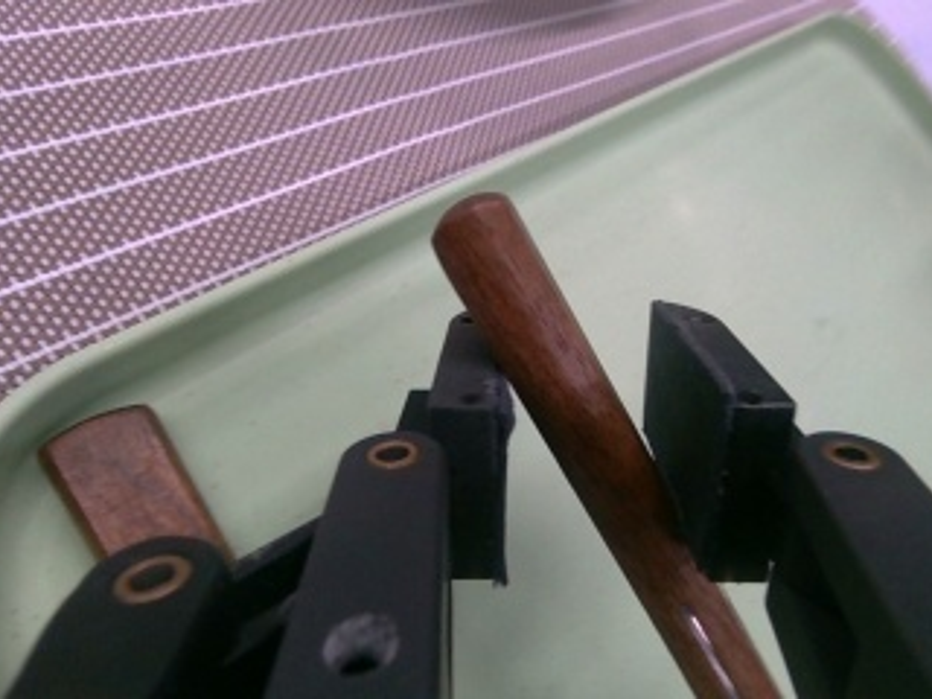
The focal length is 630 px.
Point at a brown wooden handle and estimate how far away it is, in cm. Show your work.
Position in the image: (551, 380)
Opposite edges: (569, 477), (640, 438)
Size in pixels = sqrt((640 - 569)^2 + (477 - 438)^2) = 81 px
Physical size: about 1.1 cm
Depth = focal length * physical size / size in pixels = 630 * 1.1 / 81 = 8.6 cm
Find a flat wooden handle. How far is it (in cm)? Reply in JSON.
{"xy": [115, 476], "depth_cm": 9.4}
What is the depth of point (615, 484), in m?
0.085
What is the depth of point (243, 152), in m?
0.140
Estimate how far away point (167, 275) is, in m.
0.122
